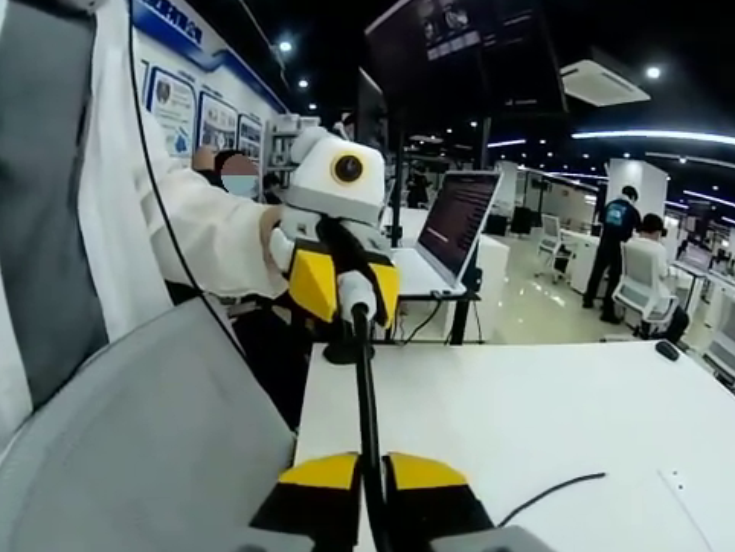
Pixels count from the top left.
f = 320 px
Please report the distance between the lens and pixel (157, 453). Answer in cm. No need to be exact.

20cm.

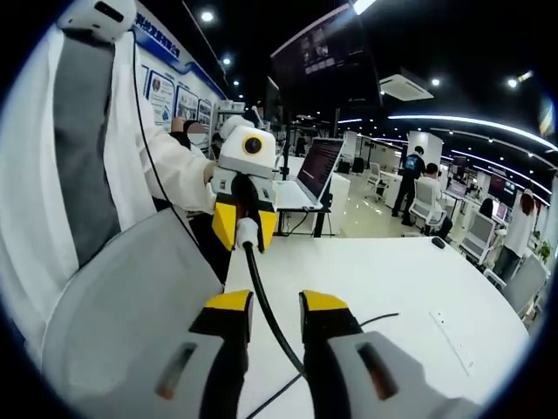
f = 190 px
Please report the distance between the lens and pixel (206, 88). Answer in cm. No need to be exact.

291cm.

